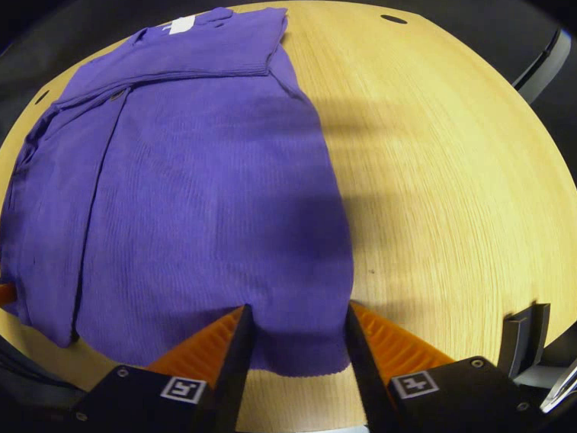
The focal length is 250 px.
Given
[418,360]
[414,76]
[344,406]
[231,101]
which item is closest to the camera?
[418,360]

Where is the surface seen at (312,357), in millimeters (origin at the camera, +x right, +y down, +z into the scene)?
(15, 96, 124)

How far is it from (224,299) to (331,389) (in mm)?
97

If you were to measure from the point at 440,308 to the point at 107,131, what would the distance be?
1.047 ft

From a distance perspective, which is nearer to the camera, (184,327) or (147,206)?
(184,327)

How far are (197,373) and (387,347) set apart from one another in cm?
8.6

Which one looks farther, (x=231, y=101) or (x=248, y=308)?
(x=231, y=101)

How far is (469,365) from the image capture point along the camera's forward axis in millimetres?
58

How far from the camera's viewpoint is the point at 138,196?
15.1 centimetres

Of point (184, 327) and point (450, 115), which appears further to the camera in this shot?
point (450, 115)

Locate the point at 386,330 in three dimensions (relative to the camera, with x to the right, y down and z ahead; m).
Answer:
(0.051, 0.066, 0.106)

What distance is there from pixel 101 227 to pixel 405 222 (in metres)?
0.219

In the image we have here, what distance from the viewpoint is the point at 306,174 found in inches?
6.21

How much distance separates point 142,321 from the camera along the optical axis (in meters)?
0.126

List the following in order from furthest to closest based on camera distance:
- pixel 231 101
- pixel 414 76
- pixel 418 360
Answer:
pixel 414 76 > pixel 231 101 > pixel 418 360

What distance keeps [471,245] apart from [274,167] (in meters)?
0.158

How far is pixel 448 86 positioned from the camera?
20.6 cm

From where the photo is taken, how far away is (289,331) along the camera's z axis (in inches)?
5.08

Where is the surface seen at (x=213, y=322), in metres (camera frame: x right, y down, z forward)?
(-0.042, 0.067, 0.121)

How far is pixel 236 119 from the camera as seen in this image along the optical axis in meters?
0.172

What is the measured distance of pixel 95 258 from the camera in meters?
0.137

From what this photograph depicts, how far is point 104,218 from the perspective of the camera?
14.6 centimetres

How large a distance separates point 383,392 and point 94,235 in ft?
0.681
